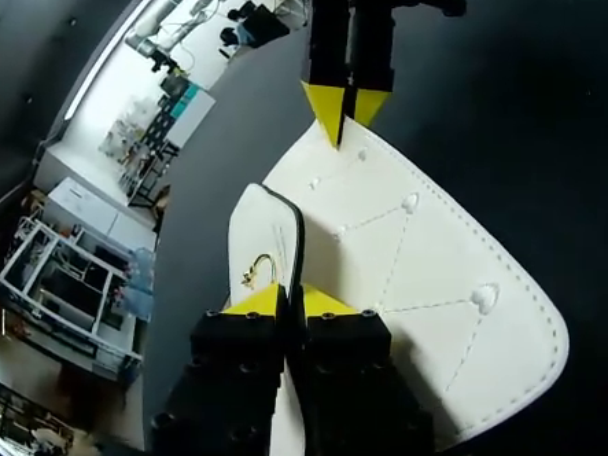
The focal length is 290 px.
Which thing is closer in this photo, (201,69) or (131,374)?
(131,374)

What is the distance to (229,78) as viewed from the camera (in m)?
1.43

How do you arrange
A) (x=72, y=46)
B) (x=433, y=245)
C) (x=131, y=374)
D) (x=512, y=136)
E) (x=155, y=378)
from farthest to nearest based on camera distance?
(x=72, y=46) > (x=131, y=374) > (x=155, y=378) > (x=512, y=136) > (x=433, y=245)

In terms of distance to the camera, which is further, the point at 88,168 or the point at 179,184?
the point at 88,168

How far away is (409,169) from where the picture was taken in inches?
4.66

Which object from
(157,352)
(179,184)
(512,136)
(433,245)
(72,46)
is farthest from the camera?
(72,46)

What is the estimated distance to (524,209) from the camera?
0.12m

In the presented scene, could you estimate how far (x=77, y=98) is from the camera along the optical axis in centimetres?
367.5

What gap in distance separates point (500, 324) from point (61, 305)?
3.74 m

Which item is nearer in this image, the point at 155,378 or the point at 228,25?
the point at 155,378

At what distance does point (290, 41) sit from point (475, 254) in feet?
2.85

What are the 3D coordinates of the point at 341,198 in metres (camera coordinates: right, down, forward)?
(0.020, -0.016, 0.155)

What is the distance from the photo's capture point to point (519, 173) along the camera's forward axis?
123mm

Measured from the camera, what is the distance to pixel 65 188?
3432mm

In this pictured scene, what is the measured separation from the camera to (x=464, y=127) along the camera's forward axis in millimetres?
164

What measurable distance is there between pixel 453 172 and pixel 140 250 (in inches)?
159.73

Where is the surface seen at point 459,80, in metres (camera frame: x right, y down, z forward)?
(0.124, -0.110, 0.182)

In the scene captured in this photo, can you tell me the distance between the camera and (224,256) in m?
0.34

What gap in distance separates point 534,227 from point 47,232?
4.39m

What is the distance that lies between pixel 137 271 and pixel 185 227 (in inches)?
123.22

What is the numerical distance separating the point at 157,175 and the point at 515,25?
5.18 meters

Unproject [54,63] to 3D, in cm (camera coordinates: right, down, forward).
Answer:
(-426.6, -259.1, 293.7)

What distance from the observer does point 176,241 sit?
1.799ft
